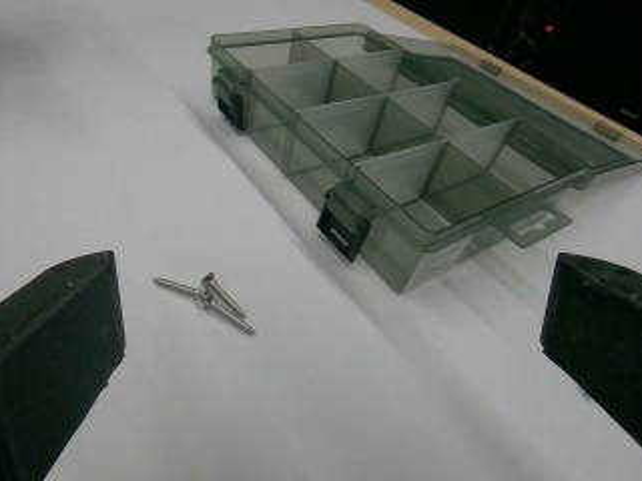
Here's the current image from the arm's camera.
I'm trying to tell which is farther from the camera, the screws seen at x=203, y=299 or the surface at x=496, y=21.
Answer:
surface at x=496, y=21
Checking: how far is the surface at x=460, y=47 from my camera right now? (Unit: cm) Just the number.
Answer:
47.3
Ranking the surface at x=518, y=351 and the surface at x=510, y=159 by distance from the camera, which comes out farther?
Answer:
surface at x=510, y=159
